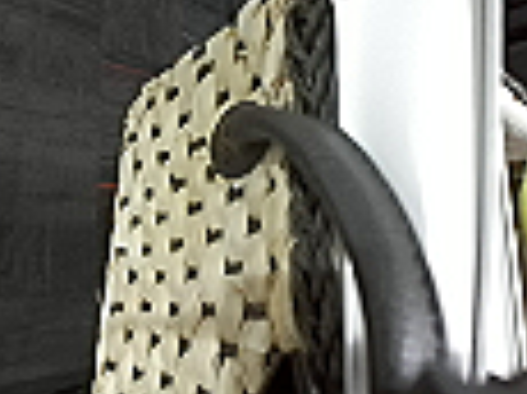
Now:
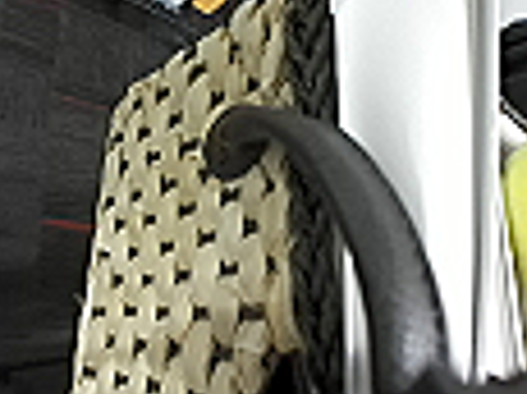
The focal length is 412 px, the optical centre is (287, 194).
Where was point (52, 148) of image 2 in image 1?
[103, 115]
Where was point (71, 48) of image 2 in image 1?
[116, 14]
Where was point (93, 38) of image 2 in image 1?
[137, 3]
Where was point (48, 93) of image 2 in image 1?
[97, 61]
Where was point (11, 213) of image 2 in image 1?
[70, 176]
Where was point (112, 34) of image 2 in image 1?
out of view
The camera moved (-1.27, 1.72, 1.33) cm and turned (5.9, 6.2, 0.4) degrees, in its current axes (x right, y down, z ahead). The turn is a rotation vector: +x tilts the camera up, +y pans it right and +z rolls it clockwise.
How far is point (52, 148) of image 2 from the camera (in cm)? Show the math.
Same point in image 1: (103, 115)
Lens distortion: small
Corrected for the turn = (103, 115) rotated by (-5.9, -6.2, -0.4) degrees = (49, 157)
Parallax in y = 157 − 148 = 9 px, too small to triangulate
Estimated depth ≈ 93.6 cm
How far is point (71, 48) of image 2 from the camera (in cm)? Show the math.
Same point in image 1: (116, 14)
Lens distortion: small
Corrected for the turn = (116, 14) rotated by (-5.9, -6.2, -0.4) degrees = (68, 56)
Parallax in y = 56 − 48 = 8 px, too small to triangulate
Estimated depth ≈ 104.5 cm
